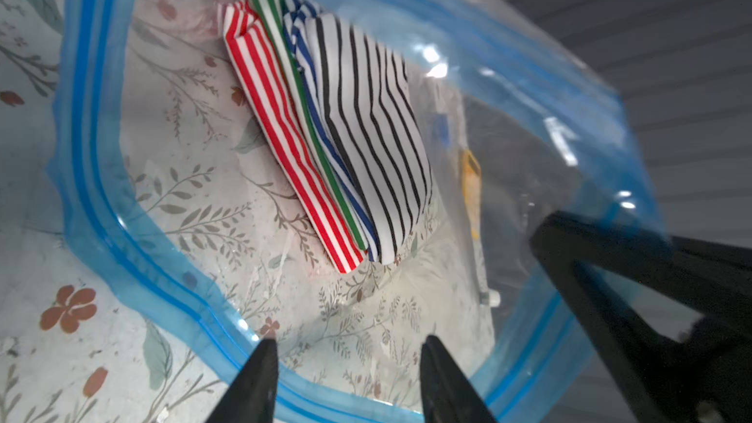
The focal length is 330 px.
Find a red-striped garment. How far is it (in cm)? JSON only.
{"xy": [252, 52], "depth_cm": 18.8}
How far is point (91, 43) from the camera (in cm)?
14.5
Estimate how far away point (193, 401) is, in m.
0.159
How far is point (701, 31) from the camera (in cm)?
52.3
